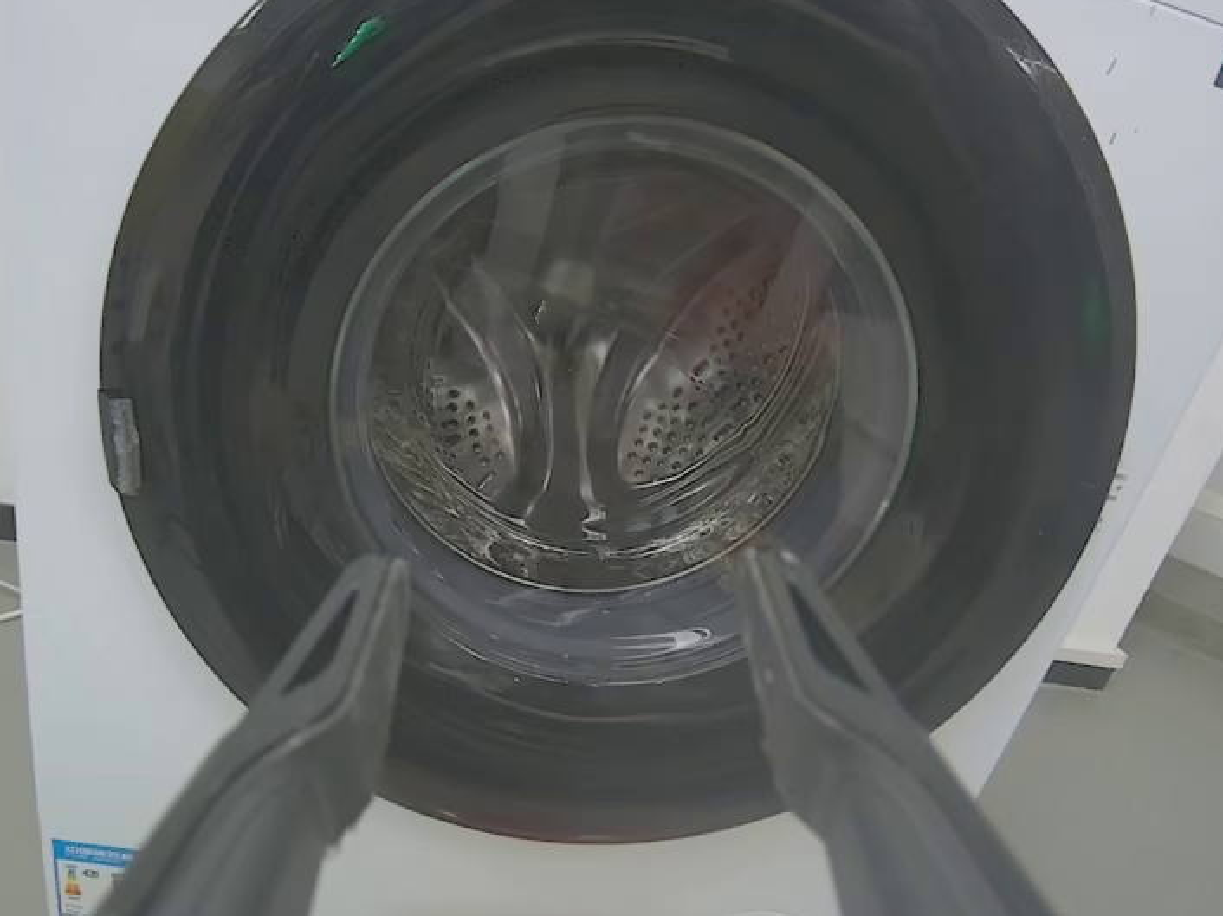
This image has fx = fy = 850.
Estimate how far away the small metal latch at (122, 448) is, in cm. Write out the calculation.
Real span ≈ 4.8 cm
Edges: (116, 395), (128, 496)
Span in the image = sqrt((128 - 116)^2 + (496 - 395)^2) = 102 px
Depth = focal length * real span / span in the image = 850 * 4.8 / 102 = 40.0 cm
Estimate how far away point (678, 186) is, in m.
0.412
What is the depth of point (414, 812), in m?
0.548
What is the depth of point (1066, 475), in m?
0.426
